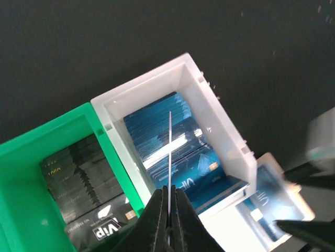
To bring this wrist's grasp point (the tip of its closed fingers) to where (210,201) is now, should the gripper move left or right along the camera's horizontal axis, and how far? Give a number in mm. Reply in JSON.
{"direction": "right", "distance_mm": 48}

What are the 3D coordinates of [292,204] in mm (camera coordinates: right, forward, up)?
(164, 268, -101)

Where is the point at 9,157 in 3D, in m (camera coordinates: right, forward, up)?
(-0.158, 0.203, -0.030)

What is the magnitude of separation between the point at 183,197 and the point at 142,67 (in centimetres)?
26.2

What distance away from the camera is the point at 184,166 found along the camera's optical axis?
0.27 meters

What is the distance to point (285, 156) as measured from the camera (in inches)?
11.55

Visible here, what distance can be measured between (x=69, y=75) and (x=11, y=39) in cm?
10.8

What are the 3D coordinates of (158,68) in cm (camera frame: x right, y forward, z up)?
(-1.0, 22.9, 6.6)

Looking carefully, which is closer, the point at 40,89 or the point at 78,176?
the point at 78,176

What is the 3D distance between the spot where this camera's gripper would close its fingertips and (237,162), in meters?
0.16

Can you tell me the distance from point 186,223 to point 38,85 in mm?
319

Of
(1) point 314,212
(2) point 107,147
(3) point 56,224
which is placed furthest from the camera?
(1) point 314,212

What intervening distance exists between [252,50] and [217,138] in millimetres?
172

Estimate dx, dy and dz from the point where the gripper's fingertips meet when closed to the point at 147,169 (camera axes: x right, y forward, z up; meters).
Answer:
(-0.026, 0.165, -0.020)

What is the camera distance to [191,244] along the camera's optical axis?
0.05m

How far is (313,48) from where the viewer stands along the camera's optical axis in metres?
0.33

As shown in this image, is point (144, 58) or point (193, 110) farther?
point (144, 58)

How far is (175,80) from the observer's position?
0.846 feet

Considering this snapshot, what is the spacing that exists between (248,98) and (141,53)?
0.576ft

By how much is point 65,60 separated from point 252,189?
31.5cm

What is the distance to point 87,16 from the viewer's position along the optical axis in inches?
12.73

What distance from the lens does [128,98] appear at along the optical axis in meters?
0.24

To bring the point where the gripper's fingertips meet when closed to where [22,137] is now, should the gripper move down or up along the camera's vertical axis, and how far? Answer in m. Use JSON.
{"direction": "up", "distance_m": 0.023}

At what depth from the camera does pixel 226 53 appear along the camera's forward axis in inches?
12.64

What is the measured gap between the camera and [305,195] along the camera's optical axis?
28.4cm

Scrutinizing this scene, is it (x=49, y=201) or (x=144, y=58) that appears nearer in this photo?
(x=49, y=201)

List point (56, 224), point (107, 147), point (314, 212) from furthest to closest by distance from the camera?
point (314, 212) → point (56, 224) → point (107, 147)
